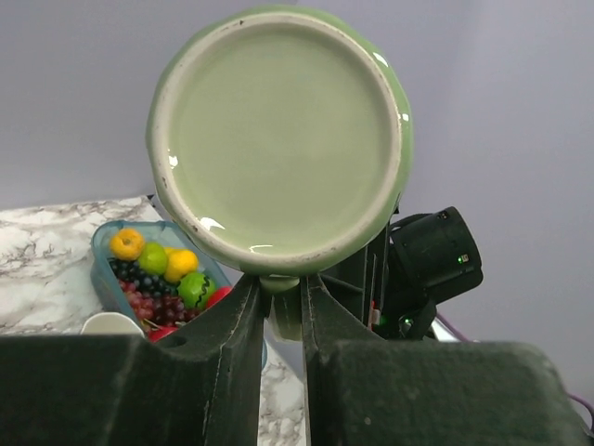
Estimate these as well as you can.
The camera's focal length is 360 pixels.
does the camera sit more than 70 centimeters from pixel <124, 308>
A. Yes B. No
B. No
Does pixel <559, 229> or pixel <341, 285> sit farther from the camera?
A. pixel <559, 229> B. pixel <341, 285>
A. pixel <559, 229>
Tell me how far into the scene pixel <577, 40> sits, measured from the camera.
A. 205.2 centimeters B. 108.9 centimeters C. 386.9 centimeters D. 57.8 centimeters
D. 57.8 centimeters
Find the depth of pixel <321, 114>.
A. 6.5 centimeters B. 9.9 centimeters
B. 9.9 centimeters
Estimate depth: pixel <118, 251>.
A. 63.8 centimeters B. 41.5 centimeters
A. 63.8 centimeters
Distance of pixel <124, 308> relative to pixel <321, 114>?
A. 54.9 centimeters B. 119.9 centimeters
A. 54.9 centimeters
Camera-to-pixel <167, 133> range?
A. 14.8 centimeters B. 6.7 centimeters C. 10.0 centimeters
C. 10.0 centimeters
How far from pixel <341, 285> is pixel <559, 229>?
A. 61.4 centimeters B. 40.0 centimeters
A. 61.4 centimeters
